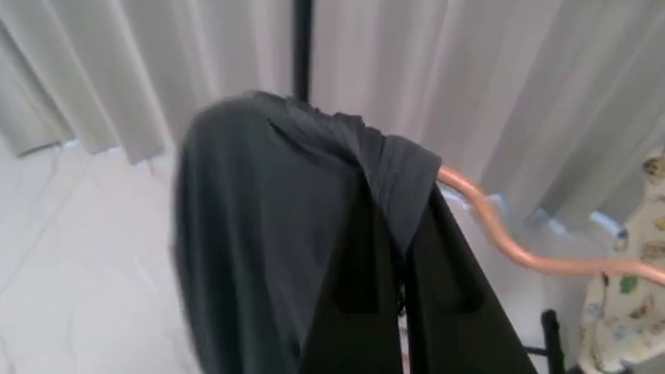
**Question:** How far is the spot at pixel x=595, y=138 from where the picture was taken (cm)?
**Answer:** about 120.0 cm

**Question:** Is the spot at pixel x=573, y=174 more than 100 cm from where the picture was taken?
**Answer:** yes

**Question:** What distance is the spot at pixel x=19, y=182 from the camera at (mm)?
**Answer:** about 1536 mm

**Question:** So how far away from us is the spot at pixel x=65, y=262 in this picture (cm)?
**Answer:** about 137.1 cm

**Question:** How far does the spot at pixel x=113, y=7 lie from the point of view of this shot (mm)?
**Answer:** about 1133 mm

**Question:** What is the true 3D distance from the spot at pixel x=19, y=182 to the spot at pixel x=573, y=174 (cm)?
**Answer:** about 182.5 cm

